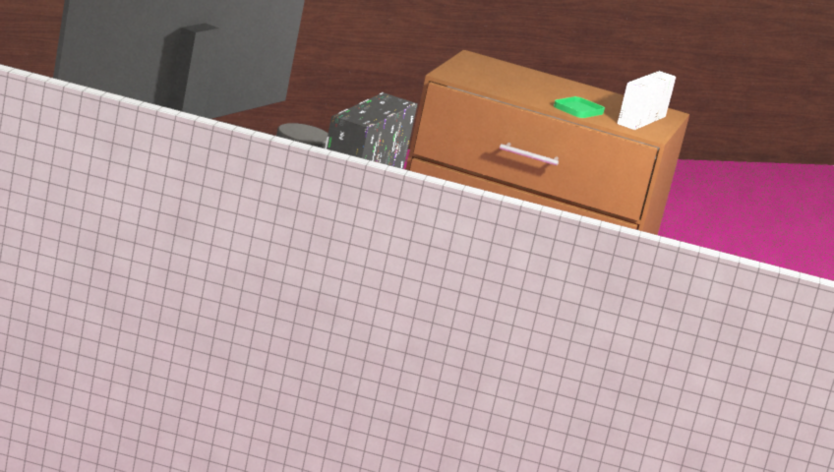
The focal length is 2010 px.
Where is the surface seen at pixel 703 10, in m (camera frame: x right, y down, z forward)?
(0.976, -0.768, 6.845)

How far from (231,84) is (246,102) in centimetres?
6.1

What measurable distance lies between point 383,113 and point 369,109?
0.021 m

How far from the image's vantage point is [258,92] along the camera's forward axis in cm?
304.9

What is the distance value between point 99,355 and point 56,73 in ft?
1.242

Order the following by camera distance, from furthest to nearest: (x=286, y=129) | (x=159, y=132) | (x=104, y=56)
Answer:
(x=286, y=129), (x=104, y=56), (x=159, y=132)

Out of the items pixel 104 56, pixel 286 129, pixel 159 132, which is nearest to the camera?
pixel 159 132

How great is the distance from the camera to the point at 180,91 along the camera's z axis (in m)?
2.839

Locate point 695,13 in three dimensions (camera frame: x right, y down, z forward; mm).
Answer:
(948, -757, 6835)

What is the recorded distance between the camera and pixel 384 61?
6353 millimetres

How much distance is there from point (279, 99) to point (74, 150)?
2.267 feet

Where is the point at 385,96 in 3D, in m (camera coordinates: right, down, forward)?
(-0.047, -0.204, 2.950)

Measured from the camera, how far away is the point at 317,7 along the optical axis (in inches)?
242.77

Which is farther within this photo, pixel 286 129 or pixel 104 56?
pixel 286 129

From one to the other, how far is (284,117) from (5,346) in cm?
374.8

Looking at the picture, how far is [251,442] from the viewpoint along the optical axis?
8.320 feet

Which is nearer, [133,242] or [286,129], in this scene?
[133,242]

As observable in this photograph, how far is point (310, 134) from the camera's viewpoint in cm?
298.8

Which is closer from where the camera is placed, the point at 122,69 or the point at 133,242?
the point at 133,242

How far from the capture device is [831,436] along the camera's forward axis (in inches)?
94.00

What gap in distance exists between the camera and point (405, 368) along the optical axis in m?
2.465

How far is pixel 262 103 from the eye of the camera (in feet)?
10.071

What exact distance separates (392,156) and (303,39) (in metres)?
3.315
